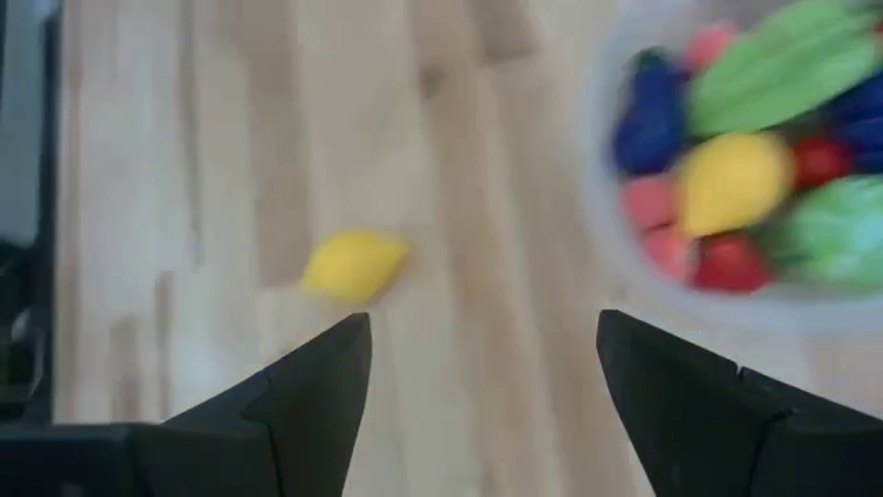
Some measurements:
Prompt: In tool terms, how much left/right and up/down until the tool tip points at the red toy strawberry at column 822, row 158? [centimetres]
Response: right 16.6, up 2.4

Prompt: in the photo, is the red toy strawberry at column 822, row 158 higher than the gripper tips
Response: yes

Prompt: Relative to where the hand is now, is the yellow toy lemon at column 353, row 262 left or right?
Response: left

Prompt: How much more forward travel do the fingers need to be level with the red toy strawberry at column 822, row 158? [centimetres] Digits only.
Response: 11.3

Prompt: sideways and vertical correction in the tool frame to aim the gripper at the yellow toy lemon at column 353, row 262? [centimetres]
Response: left 6.1, down 4.0

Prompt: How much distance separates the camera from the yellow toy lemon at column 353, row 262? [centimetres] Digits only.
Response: 25.4

